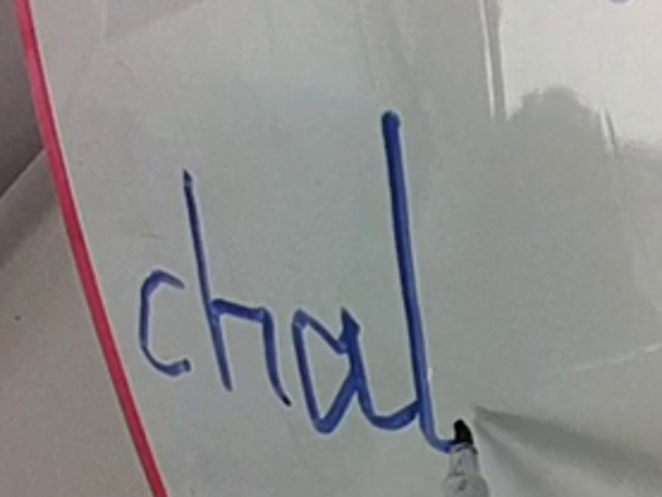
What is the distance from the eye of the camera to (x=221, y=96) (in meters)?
0.15

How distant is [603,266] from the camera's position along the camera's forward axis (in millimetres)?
116

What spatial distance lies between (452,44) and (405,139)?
0.060ft

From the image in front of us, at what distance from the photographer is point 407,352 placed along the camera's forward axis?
0.15 meters

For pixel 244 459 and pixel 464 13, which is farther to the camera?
pixel 244 459

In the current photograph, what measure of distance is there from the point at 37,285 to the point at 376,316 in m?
0.40

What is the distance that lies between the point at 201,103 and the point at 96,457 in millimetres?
264

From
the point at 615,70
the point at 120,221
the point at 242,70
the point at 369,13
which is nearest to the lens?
the point at 615,70

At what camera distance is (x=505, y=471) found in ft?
0.46

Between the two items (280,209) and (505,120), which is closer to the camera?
(505,120)

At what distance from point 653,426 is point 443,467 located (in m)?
0.04

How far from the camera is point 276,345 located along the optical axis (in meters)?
0.17

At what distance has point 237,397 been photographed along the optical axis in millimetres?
183

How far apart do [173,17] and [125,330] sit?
83 mm

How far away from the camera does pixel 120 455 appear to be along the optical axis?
36.6 cm

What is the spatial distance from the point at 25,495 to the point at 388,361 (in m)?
0.31

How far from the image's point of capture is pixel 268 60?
14.4cm

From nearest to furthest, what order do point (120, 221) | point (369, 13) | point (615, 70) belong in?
point (615, 70) < point (369, 13) < point (120, 221)

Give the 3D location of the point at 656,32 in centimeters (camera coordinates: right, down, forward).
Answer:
(4.2, -2.9, 10.0)

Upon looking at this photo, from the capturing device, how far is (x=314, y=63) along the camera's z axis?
137 mm

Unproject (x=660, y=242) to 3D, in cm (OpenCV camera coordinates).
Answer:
(4.6, -0.1, 10.9)

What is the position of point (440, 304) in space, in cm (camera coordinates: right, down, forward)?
(1.8, 0.9, 13.7)
